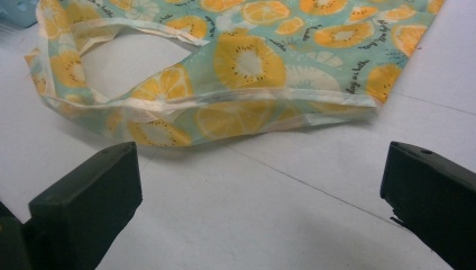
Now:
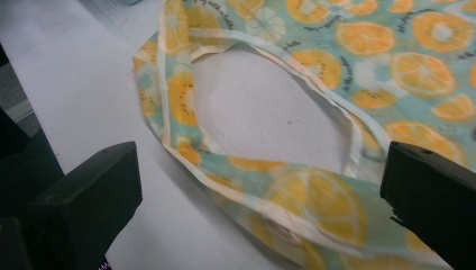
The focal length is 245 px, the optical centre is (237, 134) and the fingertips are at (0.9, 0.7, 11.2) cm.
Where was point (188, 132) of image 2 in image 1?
[76, 91]
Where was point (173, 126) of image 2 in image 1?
[59, 88]
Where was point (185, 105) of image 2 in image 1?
[73, 75]
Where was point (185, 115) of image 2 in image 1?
[75, 82]
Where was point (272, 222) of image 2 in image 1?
[134, 111]
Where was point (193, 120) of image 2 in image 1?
[84, 86]
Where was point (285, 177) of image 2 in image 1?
[143, 82]
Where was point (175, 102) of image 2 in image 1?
[62, 73]
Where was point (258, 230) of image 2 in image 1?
[134, 131]
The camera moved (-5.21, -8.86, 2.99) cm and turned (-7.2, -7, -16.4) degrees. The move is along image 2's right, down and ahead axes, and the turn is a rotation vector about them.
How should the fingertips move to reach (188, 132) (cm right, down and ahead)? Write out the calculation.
Match in image 1: (76, 91)
Lens distortion: small
Without the rotation = (76, 91) rotated by (7.2, 7, 16.4) degrees = (132, 24)
Disparity in y = 24 − 132 = -108 px
Pixels from centre = 24 − 134 = -110 px
Depth = (focal length × move down − pixels from centre × move ahead) ÷ disparity = (245 × (-8.86) − (-110) × 2.99) ÷ (-108) = (-2170.7 − (-328.9)) ÷ (-108) = -1841.8 ÷ (-108) = 17.1 cm
Right of the camera = (x − centre x) × depth ÷ focal length = (188 − 237) × 17.1 ÷ 245 = -3.4 cm
Down from the camera = (y − centre y) × depth ÷ focal length = (132 − 134) × 17.1 ÷ 245 = -0.1 cm
Offset = (right, down, depth) − fingertips = (-3.4, -0.1, 17.1) − (0.9, 0.7, 11.2) = (-4.3, -0.8, 5.9) cm
If I closed now, would that point be between the fingertips? no
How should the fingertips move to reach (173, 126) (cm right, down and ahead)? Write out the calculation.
Match in image 1: (59, 88)
Lens distortion: small
Without the rotation = (59, 88) rotated by (7.2, 7, 16.4) degrees = (118, 17)
Disparity in y = 17 − 126 = -109 px
Pixels from centre = 17 − 134 = -117 px
Depth = (focal length × move down − pixels from centre × move ahead) ÷ disparity = (245 × (-8.86) − (-117) × 2.99) ÷ (-109) = (-2170.7 − (-349.83)) ÷ (-109) = -1820.87 ÷ (-109) = 16.7 cm
Right of the camera = (x − centre x) × depth ÷ focal length = (173 − 237) × 16.7 ÷ 245 = -4.4 cm
Down from the camera = (y − centre y) × depth ÷ focal length = (126 − 134) × 16.7 ÷ 245 = -0.5 cm
Offset = (right, down, depth) − fingertips = (-4.4, -0.5, 16.7) − (0.9, 0.7, 11.2) = (-5.3, -1.2, 5.5) cm
If I closed now, would that point be between the fingertips? no
